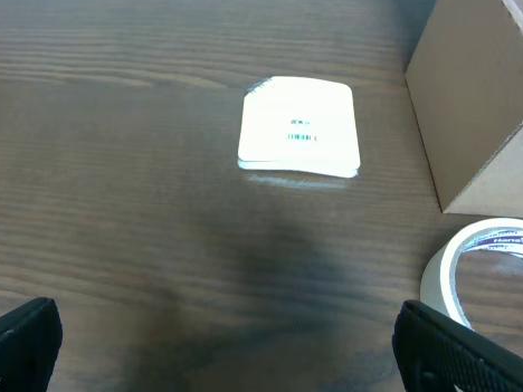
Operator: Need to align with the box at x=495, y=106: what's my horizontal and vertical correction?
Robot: right by 13.4 centimeters, then up by 3.2 centimeters
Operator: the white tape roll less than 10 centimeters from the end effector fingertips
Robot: no
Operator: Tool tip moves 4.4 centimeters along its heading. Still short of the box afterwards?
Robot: yes
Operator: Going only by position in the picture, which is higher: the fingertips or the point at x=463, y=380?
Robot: the fingertips
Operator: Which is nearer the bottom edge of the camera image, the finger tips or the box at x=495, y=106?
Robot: the finger tips
